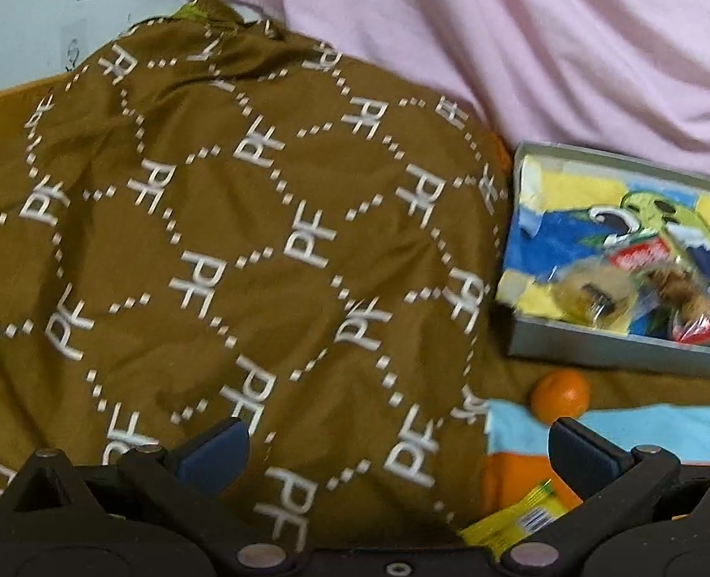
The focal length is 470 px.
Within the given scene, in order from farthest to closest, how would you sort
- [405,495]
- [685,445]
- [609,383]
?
[609,383], [685,445], [405,495]

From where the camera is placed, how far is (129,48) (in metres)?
0.288

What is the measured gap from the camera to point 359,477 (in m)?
0.200

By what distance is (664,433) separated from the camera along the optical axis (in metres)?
0.226

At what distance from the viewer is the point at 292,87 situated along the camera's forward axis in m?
0.299

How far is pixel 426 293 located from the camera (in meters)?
0.241

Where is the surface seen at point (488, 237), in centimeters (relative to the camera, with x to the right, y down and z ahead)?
(8.6, -3.4, 29.2)

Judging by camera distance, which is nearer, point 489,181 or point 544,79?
point 489,181

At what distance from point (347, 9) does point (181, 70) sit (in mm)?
208

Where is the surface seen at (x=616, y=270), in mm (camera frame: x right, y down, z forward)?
(179, -14, 285)

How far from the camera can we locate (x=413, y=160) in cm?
28.3

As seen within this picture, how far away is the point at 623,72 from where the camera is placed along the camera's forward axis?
379 mm

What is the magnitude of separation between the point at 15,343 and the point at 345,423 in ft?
0.521

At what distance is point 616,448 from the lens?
9.4 cm

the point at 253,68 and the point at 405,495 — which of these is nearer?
the point at 405,495

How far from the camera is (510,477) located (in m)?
0.222

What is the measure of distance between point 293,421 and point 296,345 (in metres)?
0.048

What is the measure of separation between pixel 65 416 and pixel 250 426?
91 mm

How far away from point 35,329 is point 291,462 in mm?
134

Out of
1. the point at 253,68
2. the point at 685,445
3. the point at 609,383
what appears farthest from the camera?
the point at 253,68

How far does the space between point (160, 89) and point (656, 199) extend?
453 millimetres

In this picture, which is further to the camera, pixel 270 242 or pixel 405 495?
pixel 270 242

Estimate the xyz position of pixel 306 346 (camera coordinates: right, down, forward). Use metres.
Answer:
(-0.026, 0.030, 0.243)
